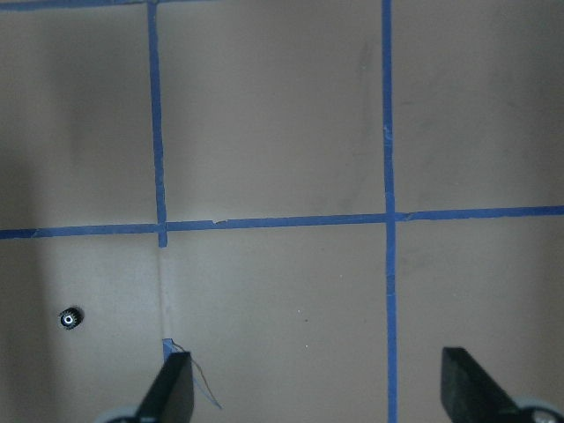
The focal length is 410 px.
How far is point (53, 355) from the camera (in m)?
0.455
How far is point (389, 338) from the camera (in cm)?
45.1
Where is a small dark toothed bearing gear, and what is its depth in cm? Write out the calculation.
Location: (71, 317)
Endpoints: (61, 324), (79, 311)
Apparent size = √((79 − 61)² + (324 − 311)²) = 22 px
Physical size ≈ 2.5 cm
Depth = focal length × physical size / apparent size = 410 × 2.5 / 22 = 46.6 cm
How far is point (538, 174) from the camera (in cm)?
43.5
